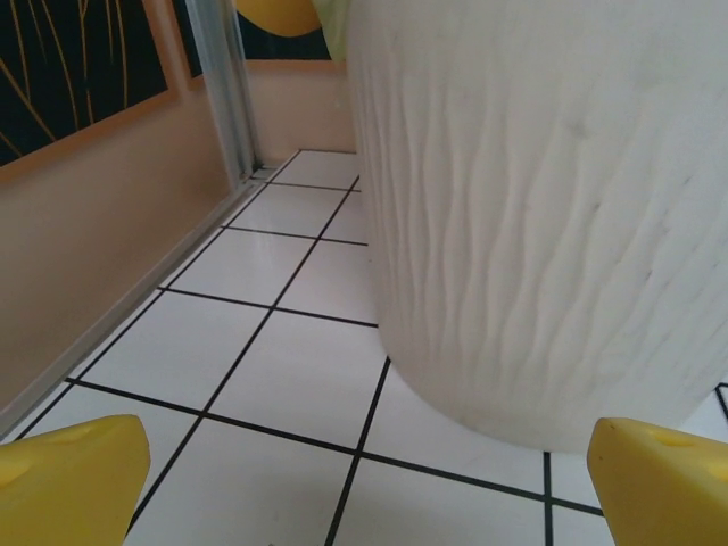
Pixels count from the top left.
Input: Quick one: depth of the large round cream-white plastic bin at (x=536, y=215) (centimetres)? Tell me briefly.
Output: Maybe 14.8 centimetres.
Input: distance from camera to the spot at pixel (x=598, y=413) (centimetres)? Tell me briefly.
Output: Around 21.5 centimetres.
Input: How far is the spot at pixel (x=714, y=257) from me, looking through this camera (centimetres)? Tell me briefly.
Output: Depth: 15.2 centimetres.
Input: What distance separates the spot at pixel (x=324, y=503) from the camera (centimetres)? Answer in a sentence.
Output: I'd estimate 22.7 centimetres.
Input: am i right that the spot at pixel (x=139, y=292) is further from camera than the spot at pixel (x=673, y=373)
True or false?
Output: True
Input: How far is the spot at pixel (x=135, y=152) from me, looking through this camera (centimetres)? Tell me briefly.
Output: About 43.3 centimetres.
Input: Distance of the spot at pixel (x=365, y=251) from the lens (centimetres)? Answer in a sentence.
Output: That's 40.1 centimetres.
